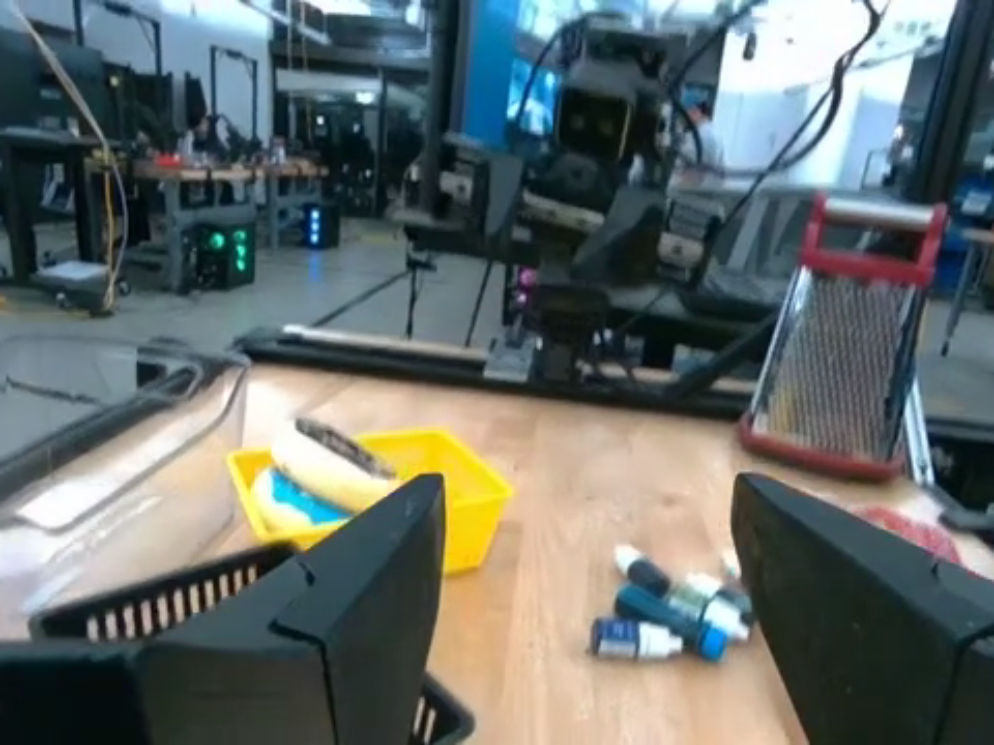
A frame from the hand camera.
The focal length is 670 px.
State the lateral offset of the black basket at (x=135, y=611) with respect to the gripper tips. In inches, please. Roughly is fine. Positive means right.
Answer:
-7
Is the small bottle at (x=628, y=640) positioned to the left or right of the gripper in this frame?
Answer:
right
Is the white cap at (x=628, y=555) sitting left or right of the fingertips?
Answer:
right
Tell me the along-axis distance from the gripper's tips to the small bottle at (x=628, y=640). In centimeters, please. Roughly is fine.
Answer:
19
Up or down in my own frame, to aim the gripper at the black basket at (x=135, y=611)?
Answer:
down
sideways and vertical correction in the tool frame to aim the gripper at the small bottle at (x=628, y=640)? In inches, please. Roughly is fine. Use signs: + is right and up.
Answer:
(2, -8)
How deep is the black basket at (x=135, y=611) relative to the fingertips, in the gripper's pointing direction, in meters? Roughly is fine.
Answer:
0.14
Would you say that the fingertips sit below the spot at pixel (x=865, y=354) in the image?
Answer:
yes
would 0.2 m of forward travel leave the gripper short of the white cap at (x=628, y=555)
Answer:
yes
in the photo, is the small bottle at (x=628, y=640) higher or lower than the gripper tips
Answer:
lower
